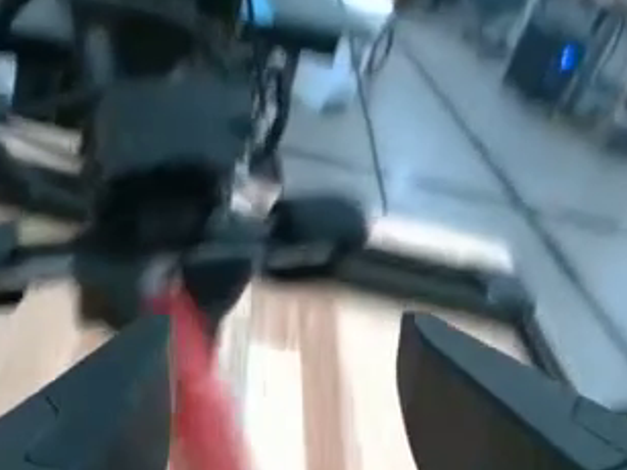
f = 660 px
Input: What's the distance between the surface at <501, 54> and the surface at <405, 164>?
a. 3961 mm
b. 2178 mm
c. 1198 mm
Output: b. 2178 mm
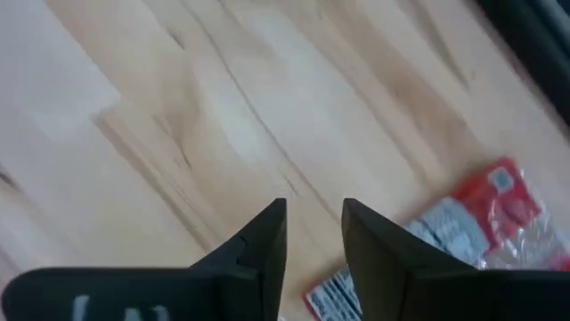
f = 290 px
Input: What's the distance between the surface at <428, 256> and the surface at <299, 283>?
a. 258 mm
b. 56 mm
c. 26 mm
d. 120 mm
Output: d. 120 mm
